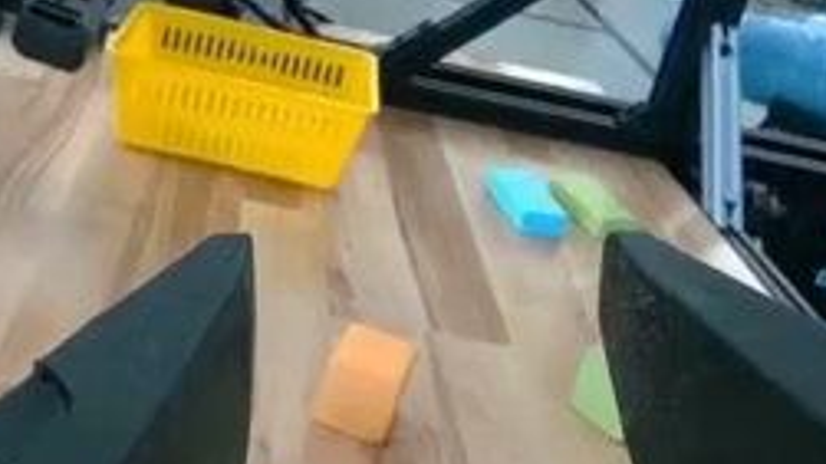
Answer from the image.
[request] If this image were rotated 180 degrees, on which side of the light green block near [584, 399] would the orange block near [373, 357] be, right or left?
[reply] right
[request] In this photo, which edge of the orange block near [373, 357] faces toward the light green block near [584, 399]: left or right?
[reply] right
